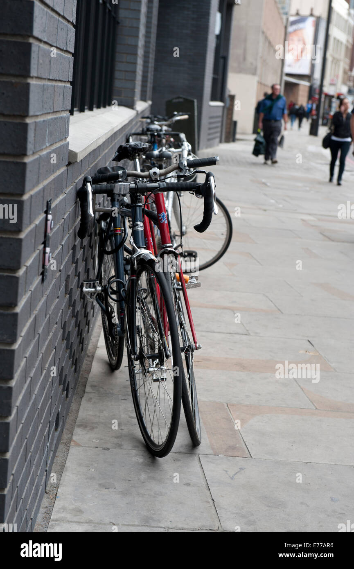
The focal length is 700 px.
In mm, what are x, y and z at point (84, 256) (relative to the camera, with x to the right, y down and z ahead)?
(-515, -159, 3928)

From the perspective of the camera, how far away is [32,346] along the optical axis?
2.21 meters

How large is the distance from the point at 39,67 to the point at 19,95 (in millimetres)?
156

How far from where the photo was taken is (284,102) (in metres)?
17.6

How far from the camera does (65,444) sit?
333cm

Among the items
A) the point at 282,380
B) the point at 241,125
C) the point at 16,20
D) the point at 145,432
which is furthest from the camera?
the point at 241,125

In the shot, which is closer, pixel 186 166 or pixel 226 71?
pixel 186 166

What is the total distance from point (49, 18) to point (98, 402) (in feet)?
7.50

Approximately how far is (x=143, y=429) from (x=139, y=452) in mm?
114

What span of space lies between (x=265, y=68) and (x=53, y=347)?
145ft

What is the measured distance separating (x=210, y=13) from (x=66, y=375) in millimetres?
17449

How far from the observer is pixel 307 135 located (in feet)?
135

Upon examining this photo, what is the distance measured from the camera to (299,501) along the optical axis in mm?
3029

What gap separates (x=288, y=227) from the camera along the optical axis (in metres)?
10.1

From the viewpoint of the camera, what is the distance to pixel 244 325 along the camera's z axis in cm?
543

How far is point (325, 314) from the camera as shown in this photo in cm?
593

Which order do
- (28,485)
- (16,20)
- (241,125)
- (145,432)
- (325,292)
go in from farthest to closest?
(241,125)
(325,292)
(145,432)
(28,485)
(16,20)

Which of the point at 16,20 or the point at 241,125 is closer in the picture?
the point at 16,20

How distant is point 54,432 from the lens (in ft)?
10.2

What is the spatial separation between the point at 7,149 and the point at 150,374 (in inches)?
67.1

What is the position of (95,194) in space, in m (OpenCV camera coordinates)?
(-0.41, -0.46, 3.55)

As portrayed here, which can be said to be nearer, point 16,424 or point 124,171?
point 16,424

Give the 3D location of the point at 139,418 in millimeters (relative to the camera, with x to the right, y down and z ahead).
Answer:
(-183, 651, 3414)
